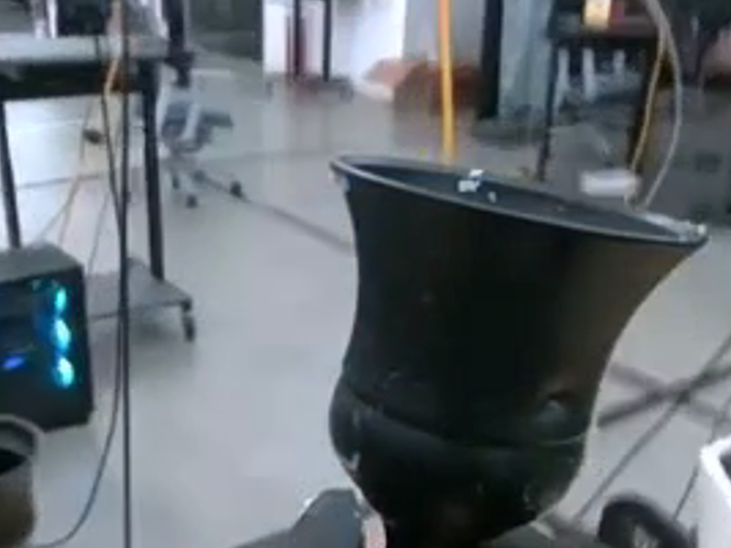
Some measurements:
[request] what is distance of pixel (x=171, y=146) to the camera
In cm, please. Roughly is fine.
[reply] 474cm
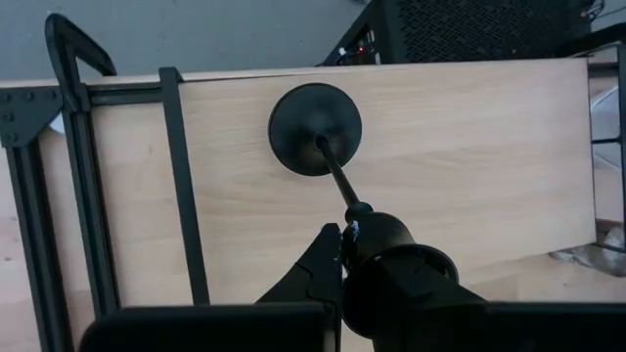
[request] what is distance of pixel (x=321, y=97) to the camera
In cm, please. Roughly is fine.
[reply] 22cm
